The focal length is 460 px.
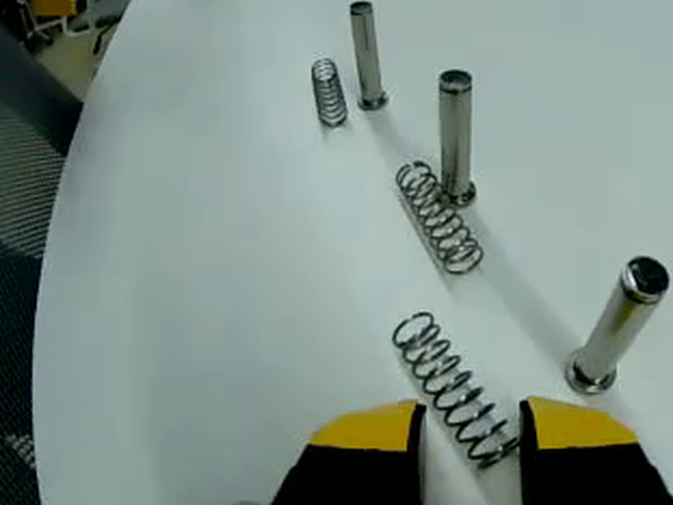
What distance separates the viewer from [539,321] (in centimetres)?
14.3

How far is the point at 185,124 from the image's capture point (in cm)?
26.3

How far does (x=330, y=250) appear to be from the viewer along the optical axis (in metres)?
0.182

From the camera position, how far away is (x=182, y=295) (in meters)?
0.183

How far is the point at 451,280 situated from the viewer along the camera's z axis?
16.2cm

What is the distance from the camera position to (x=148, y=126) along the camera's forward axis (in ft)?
0.890

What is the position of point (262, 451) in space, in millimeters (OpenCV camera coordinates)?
(-27, 64, 138)

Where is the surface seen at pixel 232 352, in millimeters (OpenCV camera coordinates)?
(-39, 36, 163)

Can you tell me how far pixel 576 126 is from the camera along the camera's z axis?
0.646 ft

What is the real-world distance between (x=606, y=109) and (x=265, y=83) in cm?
20.6

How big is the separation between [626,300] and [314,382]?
10.1 cm

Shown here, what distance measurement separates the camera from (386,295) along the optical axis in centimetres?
16.4

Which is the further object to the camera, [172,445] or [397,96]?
[397,96]

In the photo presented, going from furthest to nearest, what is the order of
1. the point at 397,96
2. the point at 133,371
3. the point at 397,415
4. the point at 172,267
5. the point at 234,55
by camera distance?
the point at 234,55 → the point at 397,96 → the point at 172,267 → the point at 133,371 → the point at 397,415

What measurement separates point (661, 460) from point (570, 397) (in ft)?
0.122

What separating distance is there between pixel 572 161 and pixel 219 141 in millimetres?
184

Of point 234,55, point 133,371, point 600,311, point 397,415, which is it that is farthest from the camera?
point 234,55

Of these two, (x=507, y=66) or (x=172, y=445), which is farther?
(x=507, y=66)

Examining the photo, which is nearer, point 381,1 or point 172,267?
point 172,267

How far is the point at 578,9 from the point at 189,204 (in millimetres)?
312

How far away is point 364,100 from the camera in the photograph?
9.19 inches

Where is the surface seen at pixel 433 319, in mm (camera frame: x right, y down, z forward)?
(32, 23, 152)

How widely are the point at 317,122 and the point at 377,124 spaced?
0.034 metres
